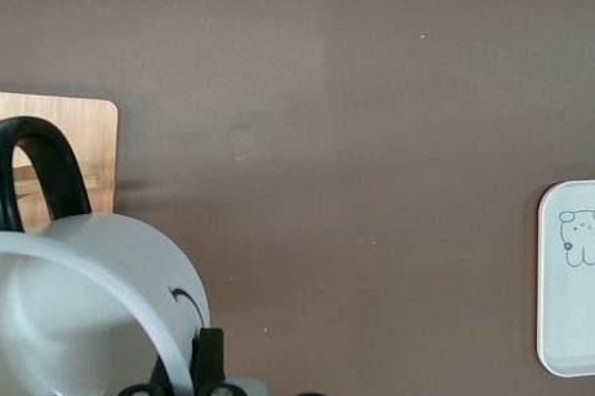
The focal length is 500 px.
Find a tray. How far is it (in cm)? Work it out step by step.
Position in the image: (587, 214)
Edge pixels: (585, 181), (585, 374)
Apparent size = 374 − 181 = 193 px
Physical size ≈ 21.9 cm
Depth = focal length × physical size ÷ apparent size = 500 × 21.9 ÷ 193 = 56.7 cm
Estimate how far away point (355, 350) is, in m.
0.532
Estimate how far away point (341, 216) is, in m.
0.521
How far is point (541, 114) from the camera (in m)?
0.535
